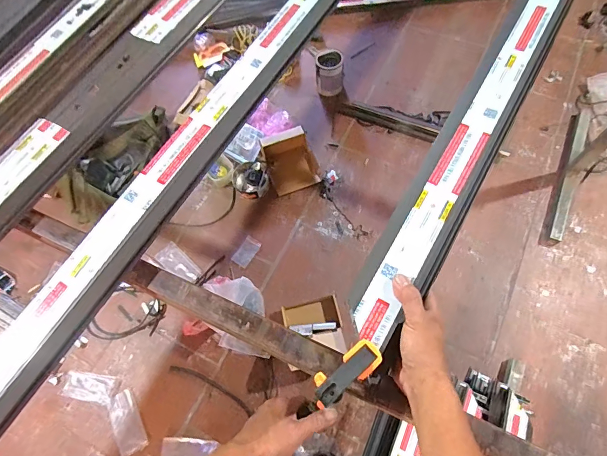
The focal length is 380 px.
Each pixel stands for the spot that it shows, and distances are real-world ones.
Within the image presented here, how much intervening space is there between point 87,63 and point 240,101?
12.40 inches

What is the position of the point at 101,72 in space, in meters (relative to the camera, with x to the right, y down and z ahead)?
(-0.365, -0.281, 0.684)

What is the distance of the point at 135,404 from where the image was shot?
124.1 cm

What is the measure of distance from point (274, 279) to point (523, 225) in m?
0.961

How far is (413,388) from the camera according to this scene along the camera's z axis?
43.1 cm

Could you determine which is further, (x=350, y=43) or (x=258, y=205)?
(x=350, y=43)

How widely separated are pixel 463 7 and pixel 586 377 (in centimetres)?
176.1

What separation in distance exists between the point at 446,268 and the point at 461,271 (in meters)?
0.053

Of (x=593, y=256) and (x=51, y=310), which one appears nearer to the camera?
(x=51, y=310)

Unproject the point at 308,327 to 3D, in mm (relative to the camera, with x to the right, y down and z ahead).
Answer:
(16, 341, 1298)

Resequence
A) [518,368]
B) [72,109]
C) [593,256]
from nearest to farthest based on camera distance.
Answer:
1. [72,109]
2. [518,368]
3. [593,256]

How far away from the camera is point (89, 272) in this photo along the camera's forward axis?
0.509 meters

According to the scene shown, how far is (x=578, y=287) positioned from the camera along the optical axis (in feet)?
4.296

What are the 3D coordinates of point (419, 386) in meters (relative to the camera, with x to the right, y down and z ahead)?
(0.131, 0.179, 0.426)

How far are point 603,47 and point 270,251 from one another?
177.6cm

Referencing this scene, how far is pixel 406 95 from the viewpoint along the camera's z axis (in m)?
1.755

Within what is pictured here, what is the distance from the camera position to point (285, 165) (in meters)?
1.593

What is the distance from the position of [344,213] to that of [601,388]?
1.011 meters

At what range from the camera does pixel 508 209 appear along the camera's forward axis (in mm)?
1456

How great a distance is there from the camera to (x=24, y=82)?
627mm

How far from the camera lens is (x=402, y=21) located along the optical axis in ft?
6.368

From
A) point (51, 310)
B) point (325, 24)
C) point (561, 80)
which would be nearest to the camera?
point (51, 310)

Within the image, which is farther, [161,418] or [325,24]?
[325,24]
